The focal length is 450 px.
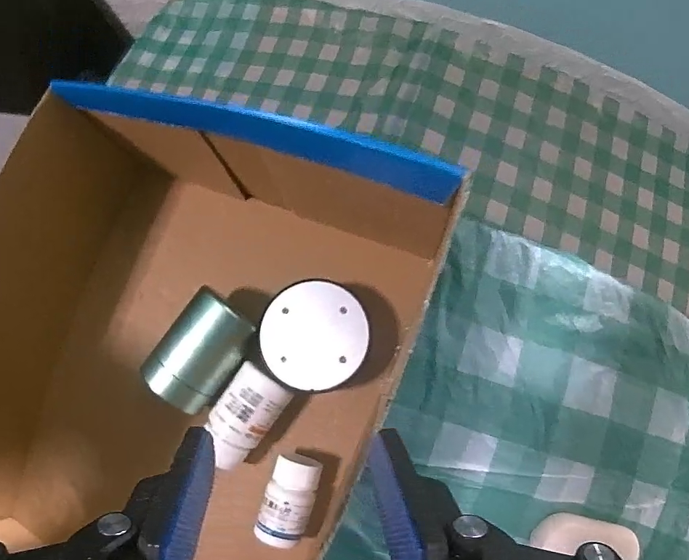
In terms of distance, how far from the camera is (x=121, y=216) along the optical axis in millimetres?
292

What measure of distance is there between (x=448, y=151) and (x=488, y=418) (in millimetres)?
491

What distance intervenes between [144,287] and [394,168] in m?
0.192

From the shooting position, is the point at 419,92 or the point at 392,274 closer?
the point at 392,274

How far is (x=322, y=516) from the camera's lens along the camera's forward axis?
0.763 ft

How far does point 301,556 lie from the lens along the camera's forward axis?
226 mm

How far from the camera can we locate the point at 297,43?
73.6 cm

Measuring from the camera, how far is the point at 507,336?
249mm

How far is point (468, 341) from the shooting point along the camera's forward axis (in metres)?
0.251

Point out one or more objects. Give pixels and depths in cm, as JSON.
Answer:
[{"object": "cardboard box", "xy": [77, 266], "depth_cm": 26.7}, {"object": "small pill bottle", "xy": [288, 502], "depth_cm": 21.4}, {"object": "green metal canister", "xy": [193, 356], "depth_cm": 22.1}, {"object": "green checked cloth", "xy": [586, 367], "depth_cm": 24.0}, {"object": "larger white bottle", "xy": [248, 415], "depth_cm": 22.1}, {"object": "round silver disc", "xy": [315, 336], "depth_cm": 22.9}]

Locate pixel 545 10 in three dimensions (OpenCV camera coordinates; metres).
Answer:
(0.327, -0.430, 0.565)

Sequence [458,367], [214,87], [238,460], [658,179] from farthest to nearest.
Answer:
[214,87] > [658,179] > [458,367] > [238,460]

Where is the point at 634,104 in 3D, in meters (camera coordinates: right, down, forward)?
(0.511, -0.315, 0.620)

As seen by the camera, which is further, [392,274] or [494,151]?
[494,151]

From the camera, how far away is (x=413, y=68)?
2.190 ft

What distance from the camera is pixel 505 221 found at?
2.026 ft

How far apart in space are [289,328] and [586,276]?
184mm

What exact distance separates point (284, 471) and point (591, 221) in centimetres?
59.9
